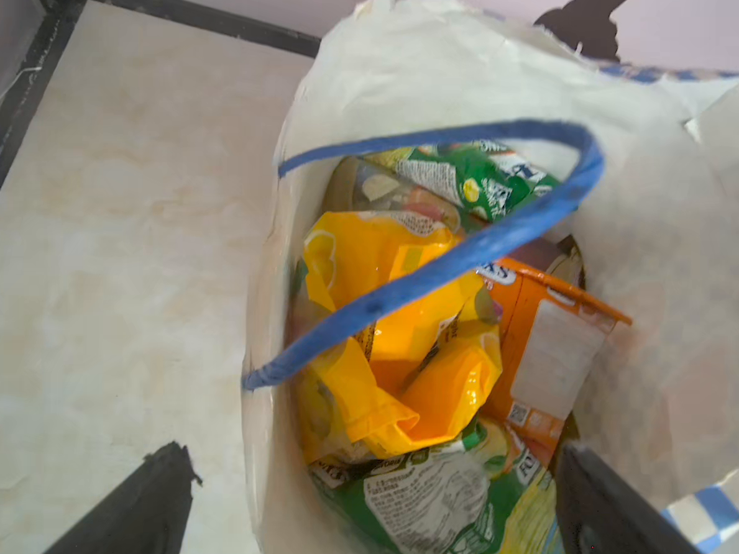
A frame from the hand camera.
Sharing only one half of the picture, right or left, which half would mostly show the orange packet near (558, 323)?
right
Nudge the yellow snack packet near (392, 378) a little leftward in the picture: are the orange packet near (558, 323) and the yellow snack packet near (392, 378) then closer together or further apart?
further apart
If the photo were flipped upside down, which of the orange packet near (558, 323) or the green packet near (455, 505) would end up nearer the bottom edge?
the orange packet
